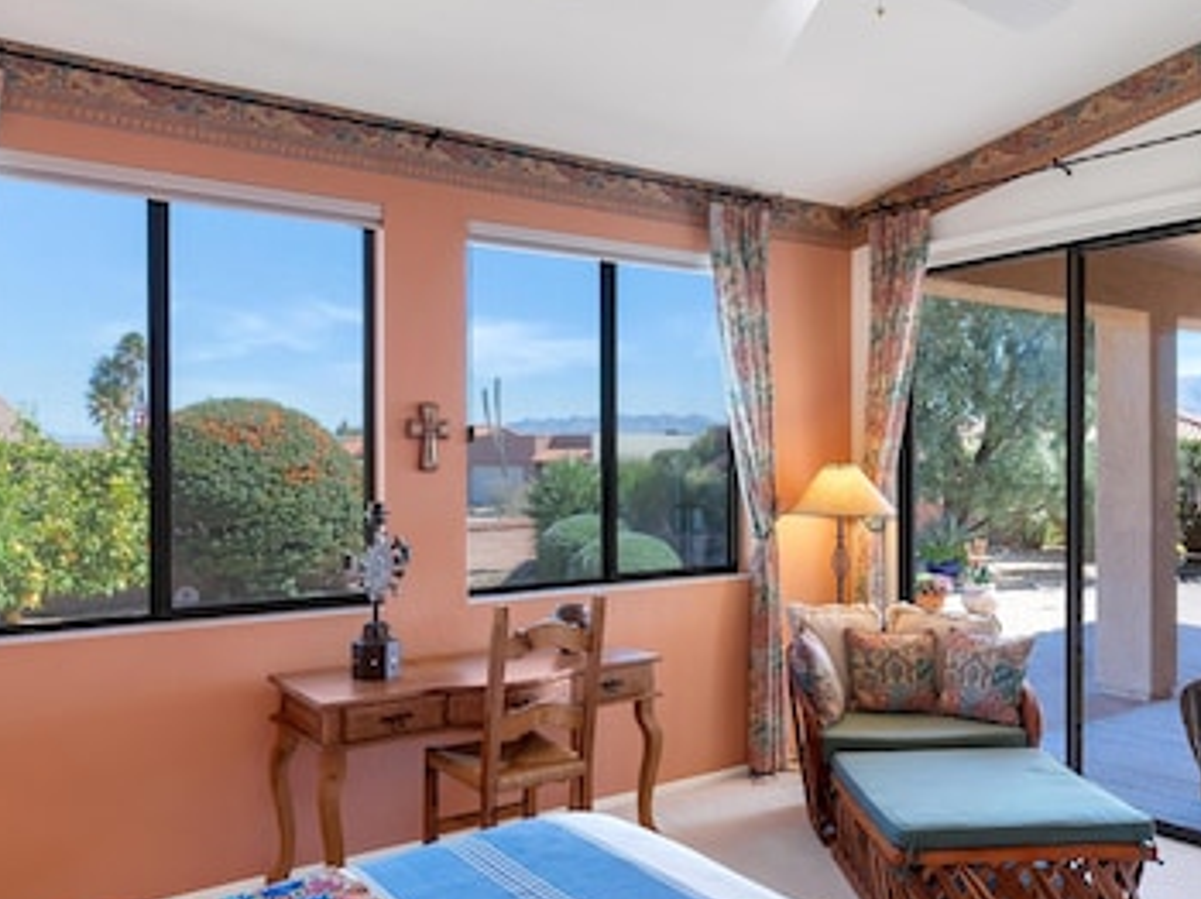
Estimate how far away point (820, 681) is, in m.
4.070
